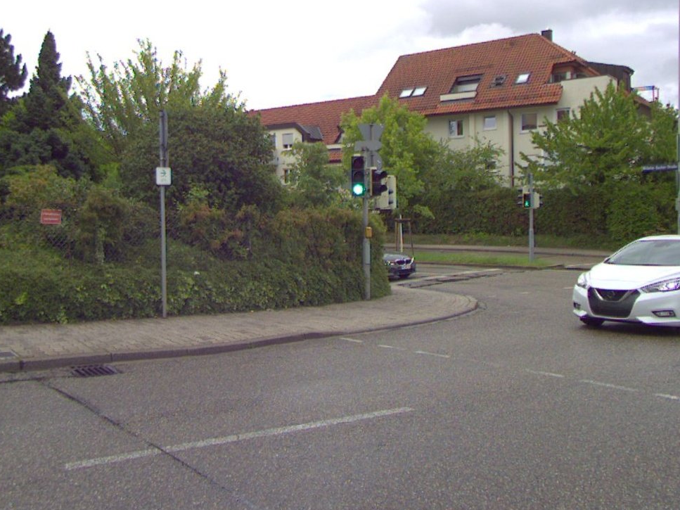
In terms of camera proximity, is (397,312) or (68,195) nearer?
(68,195)

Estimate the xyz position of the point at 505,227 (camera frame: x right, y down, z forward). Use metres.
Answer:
(9.42, -1.62, 42.45)

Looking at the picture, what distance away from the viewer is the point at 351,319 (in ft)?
36.6

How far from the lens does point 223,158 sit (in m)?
13.0

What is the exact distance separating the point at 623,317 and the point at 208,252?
696 cm

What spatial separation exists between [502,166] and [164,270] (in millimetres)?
41126

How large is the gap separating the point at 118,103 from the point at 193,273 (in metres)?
6.56

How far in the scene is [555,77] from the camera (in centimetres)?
4739

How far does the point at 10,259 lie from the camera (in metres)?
8.95

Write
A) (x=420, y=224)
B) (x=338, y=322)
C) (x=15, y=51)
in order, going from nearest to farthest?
1. (x=338, y=322)
2. (x=15, y=51)
3. (x=420, y=224)

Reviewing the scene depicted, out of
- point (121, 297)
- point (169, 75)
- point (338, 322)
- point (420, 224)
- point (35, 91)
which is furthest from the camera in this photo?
point (420, 224)

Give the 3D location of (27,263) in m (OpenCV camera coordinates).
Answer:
(-4.62, 0.14, 9.73)

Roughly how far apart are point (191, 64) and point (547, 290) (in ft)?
34.2

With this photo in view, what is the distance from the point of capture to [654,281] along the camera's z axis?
1146cm

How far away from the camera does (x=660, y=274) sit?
11496mm

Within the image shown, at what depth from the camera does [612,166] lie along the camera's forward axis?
39.4 m

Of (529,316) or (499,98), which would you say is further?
(499,98)

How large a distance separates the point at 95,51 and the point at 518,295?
37.4 ft

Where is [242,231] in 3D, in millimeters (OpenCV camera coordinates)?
(-1852, -420, 12933)

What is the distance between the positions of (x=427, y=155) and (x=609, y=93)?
10.9 metres

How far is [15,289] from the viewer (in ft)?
28.9

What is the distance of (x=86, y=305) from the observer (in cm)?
955
